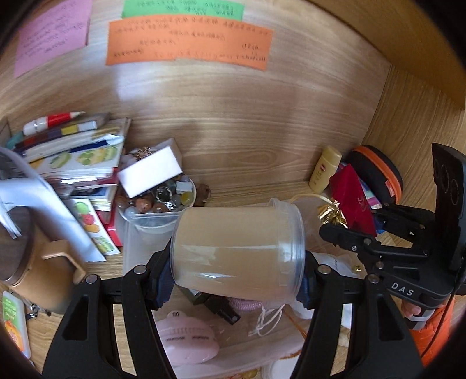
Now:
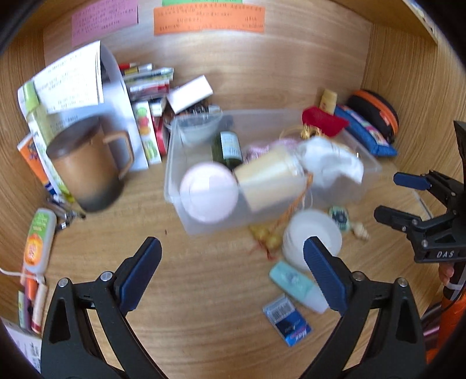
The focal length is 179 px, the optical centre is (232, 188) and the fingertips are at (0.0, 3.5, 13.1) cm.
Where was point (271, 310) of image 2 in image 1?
out of view
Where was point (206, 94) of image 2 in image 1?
[171, 174]
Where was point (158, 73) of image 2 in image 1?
[103, 140]
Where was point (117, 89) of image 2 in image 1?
[40, 188]
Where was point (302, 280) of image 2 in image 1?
out of view
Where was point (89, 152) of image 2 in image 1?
[32, 276]
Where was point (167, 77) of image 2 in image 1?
[112, 152]
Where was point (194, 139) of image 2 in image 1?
[156, 233]
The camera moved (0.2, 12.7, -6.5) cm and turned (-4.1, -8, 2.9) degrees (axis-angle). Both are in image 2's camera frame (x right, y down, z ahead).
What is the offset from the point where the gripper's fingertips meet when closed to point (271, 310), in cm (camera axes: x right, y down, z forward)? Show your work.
Match in image 1: out of view, so can't triangulate
Depth by eye ≈ 13.3 cm
Right of the camera ≈ 3.6 cm
Down from the camera ≈ 11.1 cm
From the fingertips = (right, down, depth) − fingertips = (3.6, 11.1, 13.3) − (0.0, 3.5, 13.1) = (3.6, 7.6, 0.2) cm
Between the fingers? no
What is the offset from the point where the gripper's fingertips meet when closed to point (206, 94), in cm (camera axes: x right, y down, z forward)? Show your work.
Match in image 1: (171, 174)
Lens distortion: too large to triangulate
Depth by eye ≈ 26.1 cm
Right of the camera ≈ -4.3 cm
Down from the camera ≈ -15.3 cm
From the fingertips = (right, down, depth) − fingertips = (-4.3, -15.3, 26.1) − (0.0, 3.5, 13.1) = (-4.3, -18.8, 13.0) cm
Between the fingers? no
